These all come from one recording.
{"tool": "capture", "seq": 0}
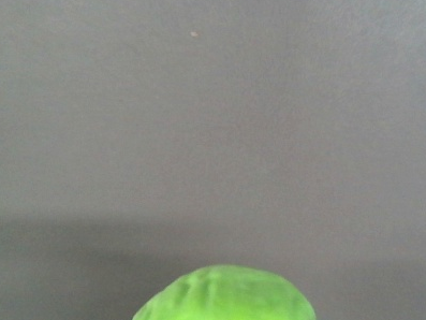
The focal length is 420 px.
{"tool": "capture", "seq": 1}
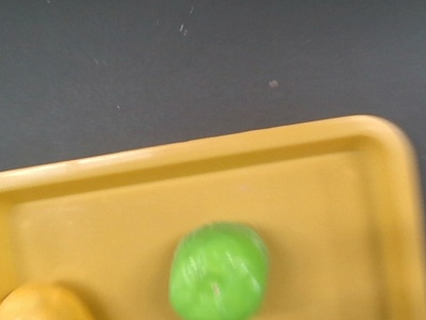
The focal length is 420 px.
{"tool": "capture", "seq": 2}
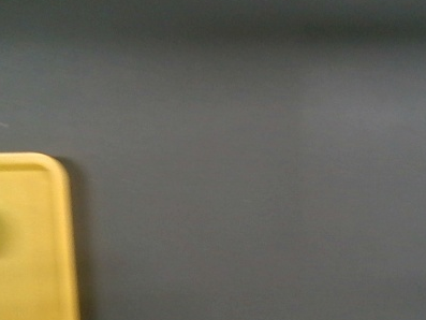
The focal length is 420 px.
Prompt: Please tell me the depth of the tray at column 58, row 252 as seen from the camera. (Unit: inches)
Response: 22.1

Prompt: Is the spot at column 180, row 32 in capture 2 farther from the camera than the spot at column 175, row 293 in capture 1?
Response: Yes.

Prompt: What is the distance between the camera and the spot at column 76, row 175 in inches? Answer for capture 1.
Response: 12.6

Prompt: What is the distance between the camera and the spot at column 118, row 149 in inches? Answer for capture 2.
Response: 22.2

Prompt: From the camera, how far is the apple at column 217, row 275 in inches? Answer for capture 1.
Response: 9.7

